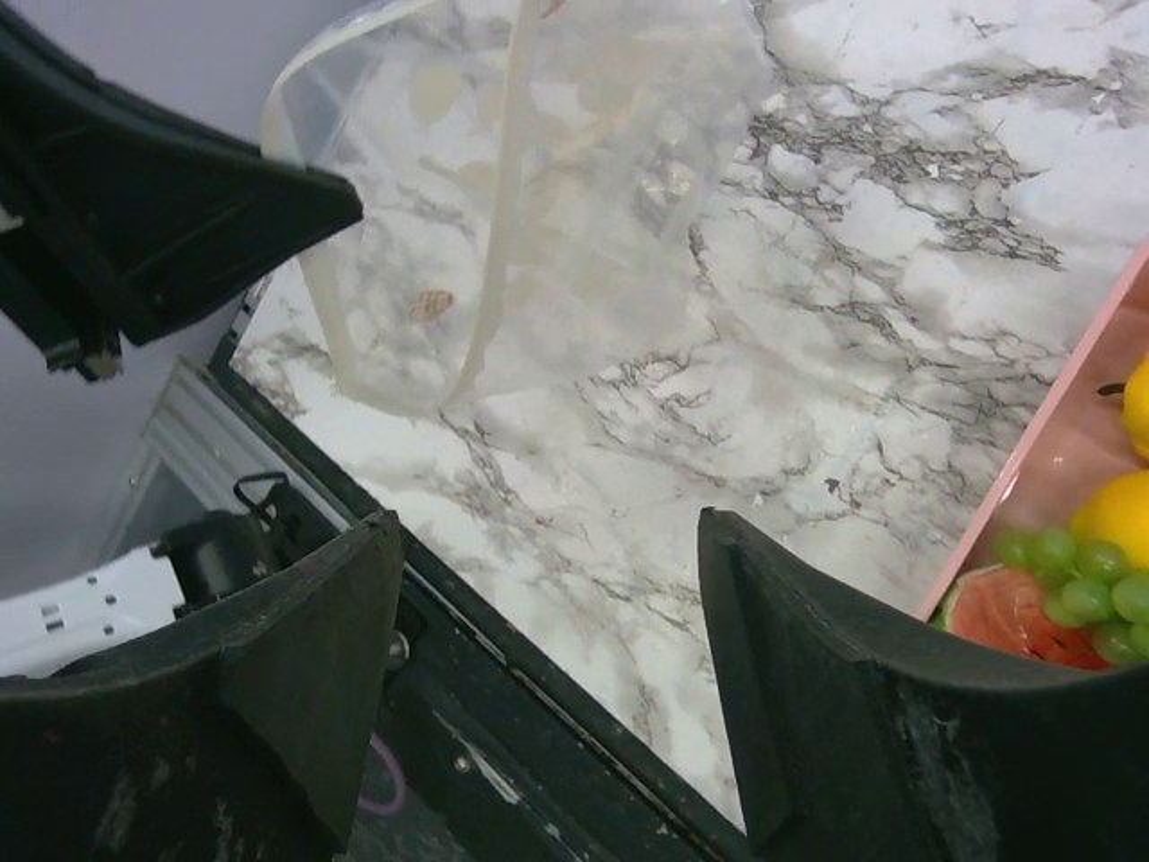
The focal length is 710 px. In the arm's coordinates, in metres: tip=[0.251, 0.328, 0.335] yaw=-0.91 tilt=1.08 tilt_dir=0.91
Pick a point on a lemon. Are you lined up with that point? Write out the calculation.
Lemon: at (1115, 516)
Spot straight below the gripper: (794, 535)
Gap right in the picture: about 0.153 m
Gap up in the picture: about 0.005 m
Picture right, in the arm's axes = (cos(yaw), sin(yaw)) = (cos(-0.91), sin(-0.91)) = (0.614, -0.790)
Picture up, in the arm's axes = (-sin(yaw), cos(yaw)) = (0.790, 0.614)
Move = gap right * picture right + gap up * picture up = 0.153 * (0.614, -0.790) + 0.005 * (0.790, 0.614) = (0.098, -0.118) m
Goal = tip + move = (0.251, 0.328) + (0.098, -0.118) = (0.349, 0.210) m
Distance to move = sqrt(0.098^2 + (-0.118)^2) = 0.153 m
Lined up (within 0.02 m)? 0.153 >= 0.02, so no
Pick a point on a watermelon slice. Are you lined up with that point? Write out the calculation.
Watermelon slice: at (991, 609)
Spot straight below the gripper: (794, 535)
Gap right in the picture: about 0.098 m
Gap up in the picture: about -0.037 m
Picture right, in the arm's axes = (cos(yaw), sin(yaw)) = (cos(-0.91), sin(-0.91)) = (0.614, -0.790)
Picture up, in the arm's axes = (-sin(yaw), cos(yaw)) = (0.790, 0.614)
Move = gap right * picture right + gap up * picture up = 0.098 * (0.614, -0.790) + (-0.037) * (0.790, 0.614) = (0.031, -0.100) m
Goal = tip + move = (0.251, 0.328) + (0.031, -0.100) = (0.282, 0.228) m
Distance to move = sqrt(0.031^2 + (-0.100)^2) = 0.105 m
Lined up (within 0.02 m)? 0.105 >= 0.02, so no
